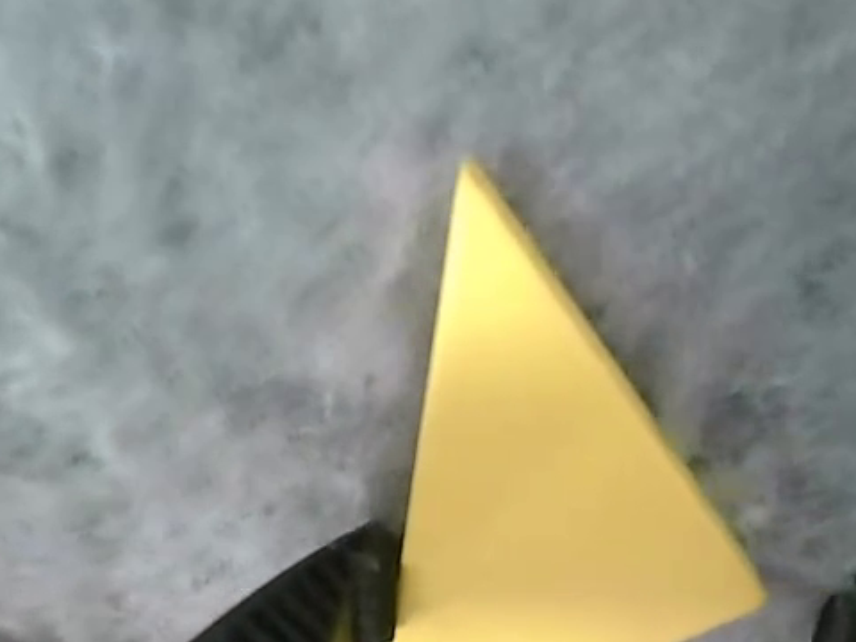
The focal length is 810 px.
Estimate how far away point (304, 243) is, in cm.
9.6
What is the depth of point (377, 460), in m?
0.110
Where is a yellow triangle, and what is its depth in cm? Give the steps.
Position in the image: (548, 507)
Endpoints: (414, 465), (713, 507)
Apparent span = sqrt((713 - 414)**2 + (507 - 465)**2) = 302 px
True span ~ 3.8 cm
Distance from the camera = focal length * true span / apparent span = 810 * 3.8 / 302 = 10.2 cm
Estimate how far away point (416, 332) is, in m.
0.100
